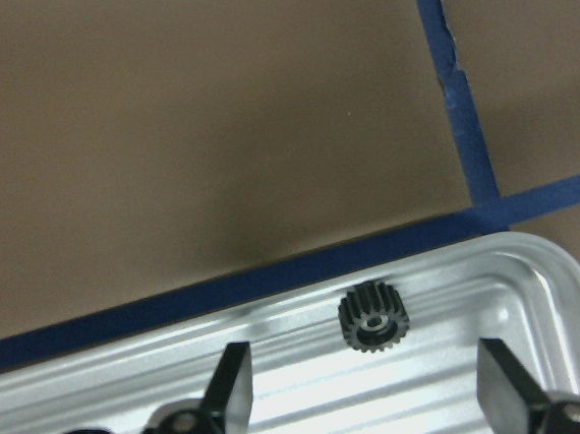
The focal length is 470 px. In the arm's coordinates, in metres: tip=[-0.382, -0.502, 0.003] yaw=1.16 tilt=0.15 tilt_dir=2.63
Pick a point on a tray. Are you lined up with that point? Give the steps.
Tray: pixel (555, 270)
Going straight down, the gripper lands at: (360, 354)
Gap right in the picture ≈ 0.065 m
Gap up in the picture ≈ 0.028 m
Picture right, in the arm's axes = (cos(yaw), sin(yaw)) = (cos(1.16), sin(1.16)) = (0.399, 0.917)
Picture up, in the arm's axes = (-sin(yaw), cos(yaw)) = (-0.917, 0.399)
Move = gap right × picture right + gap up × picture up = 0.065 × (0.399, 0.917) + 0.028 × (-0.917, 0.399) = (0.000, 0.071) m
New position = tip + move = (-0.382, -0.502) + (0.000, 0.071) = (-0.382, -0.431) m
Length of the move = √(0.000² + 0.071²) = 0.071 m
Lined up (within 0.02 m)? 0.071 ≥ 0.02, so no
